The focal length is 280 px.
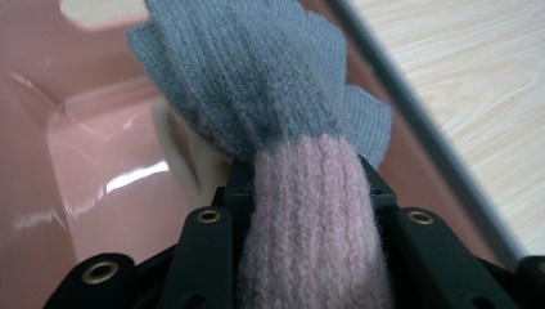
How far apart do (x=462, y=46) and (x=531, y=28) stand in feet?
0.360

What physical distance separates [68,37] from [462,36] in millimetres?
350

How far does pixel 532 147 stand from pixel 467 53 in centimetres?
10.9

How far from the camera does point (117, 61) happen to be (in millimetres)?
188

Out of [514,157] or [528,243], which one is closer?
[528,243]

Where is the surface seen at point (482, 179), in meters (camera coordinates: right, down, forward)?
(0.177, 0.021, 0.233)

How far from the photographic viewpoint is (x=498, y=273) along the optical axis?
0.210ft

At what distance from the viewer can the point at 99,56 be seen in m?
0.179

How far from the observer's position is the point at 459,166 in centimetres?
23.4

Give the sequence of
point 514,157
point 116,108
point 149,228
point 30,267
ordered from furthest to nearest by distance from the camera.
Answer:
point 514,157, point 116,108, point 149,228, point 30,267

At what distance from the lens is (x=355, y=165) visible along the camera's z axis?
80 millimetres

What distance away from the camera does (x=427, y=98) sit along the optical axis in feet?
0.832

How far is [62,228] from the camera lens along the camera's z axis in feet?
0.545

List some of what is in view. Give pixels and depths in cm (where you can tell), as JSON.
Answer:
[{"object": "grey knit glove", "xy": [257, 84]}, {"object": "pink bin", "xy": [97, 160], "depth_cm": 18.6}]

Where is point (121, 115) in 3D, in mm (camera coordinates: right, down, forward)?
(-108, -28, 199)

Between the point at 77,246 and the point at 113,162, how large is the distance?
2.16 inches

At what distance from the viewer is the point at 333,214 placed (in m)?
0.069

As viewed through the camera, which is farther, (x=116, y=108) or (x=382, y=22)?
(x=382, y=22)
